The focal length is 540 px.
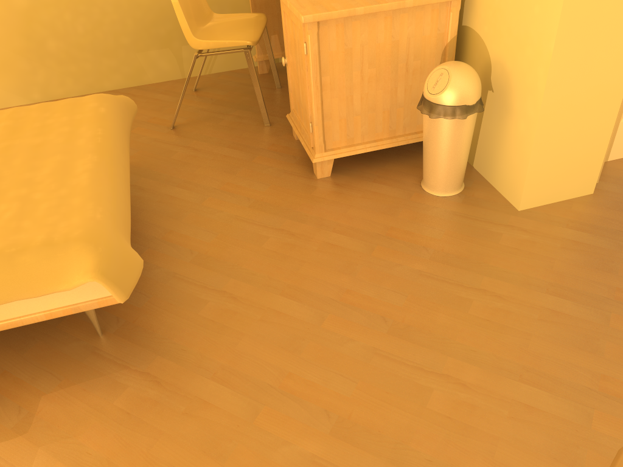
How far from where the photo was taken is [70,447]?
1.45 metres

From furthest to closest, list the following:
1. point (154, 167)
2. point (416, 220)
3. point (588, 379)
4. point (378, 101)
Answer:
point (154, 167) > point (378, 101) > point (416, 220) > point (588, 379)

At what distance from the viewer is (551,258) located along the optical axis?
6.30 ft

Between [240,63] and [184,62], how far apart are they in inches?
13.9

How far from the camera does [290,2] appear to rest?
6.94ft

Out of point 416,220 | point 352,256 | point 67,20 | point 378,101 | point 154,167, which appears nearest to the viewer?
point 352,256

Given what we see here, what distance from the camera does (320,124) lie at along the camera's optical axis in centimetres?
227

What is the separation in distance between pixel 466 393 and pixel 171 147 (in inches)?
75.1

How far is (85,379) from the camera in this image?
1.63m

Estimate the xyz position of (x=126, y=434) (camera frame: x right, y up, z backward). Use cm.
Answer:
(-50, -55, -147)

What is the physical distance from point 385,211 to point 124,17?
2.08 metres

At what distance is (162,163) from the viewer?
263 centimetres

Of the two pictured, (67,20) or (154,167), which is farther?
(67,20)

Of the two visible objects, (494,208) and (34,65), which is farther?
(34,65)

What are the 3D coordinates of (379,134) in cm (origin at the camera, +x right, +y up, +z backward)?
(30, 44, -240)

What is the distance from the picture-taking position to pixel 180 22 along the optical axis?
2.62 metres

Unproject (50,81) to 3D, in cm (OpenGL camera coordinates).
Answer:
(-158, 92, -327)

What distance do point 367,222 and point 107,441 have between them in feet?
3.93

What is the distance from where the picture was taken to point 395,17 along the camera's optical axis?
2107 millimetres

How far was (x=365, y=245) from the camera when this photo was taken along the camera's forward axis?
2040mm

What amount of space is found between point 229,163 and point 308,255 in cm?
81

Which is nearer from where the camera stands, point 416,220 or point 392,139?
point 416,220

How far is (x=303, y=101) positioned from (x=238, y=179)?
458mm
